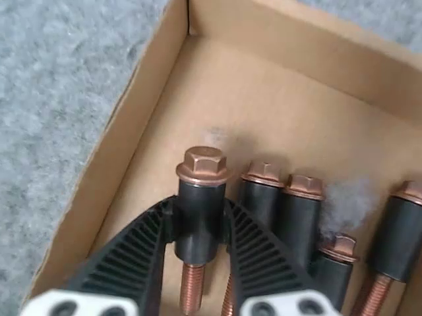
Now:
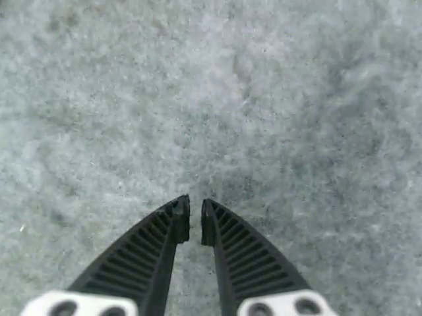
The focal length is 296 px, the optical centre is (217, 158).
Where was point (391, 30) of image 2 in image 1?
out of view
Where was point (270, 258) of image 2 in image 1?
on the gripper
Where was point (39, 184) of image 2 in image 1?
out of view
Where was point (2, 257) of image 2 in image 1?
out of view
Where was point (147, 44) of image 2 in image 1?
out of view
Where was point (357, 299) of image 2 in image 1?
out of view
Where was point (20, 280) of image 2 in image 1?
out of view
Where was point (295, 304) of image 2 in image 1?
on the gripper
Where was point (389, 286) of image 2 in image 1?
out of view
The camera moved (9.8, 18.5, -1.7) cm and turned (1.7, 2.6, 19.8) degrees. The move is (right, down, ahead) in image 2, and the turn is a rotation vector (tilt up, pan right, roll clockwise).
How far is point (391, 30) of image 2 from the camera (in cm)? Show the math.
Match in image 1: out of view, so can't triangulate
Depth by eye ≈ 15.5 cm
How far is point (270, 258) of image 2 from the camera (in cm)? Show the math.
Match in image 1: it moves with the camera, so can't triangulate
Depth by eye ≈ 9.2 cm
